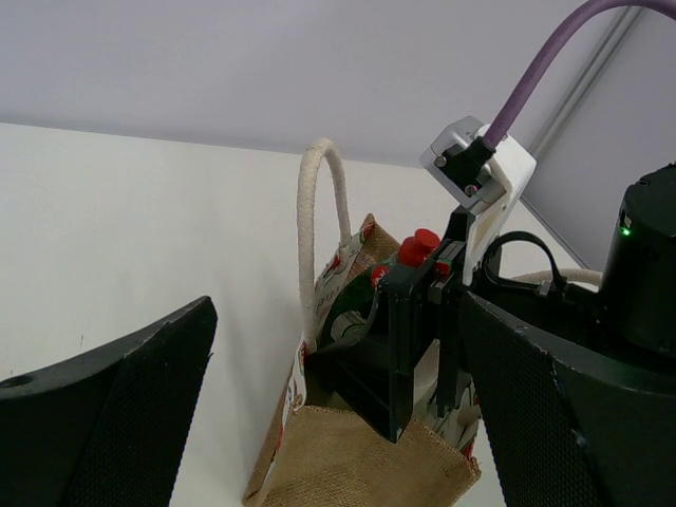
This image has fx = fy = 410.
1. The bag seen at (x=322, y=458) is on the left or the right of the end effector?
left
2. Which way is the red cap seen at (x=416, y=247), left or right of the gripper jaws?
right
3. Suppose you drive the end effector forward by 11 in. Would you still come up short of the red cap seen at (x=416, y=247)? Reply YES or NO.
NO
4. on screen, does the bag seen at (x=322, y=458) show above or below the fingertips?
below
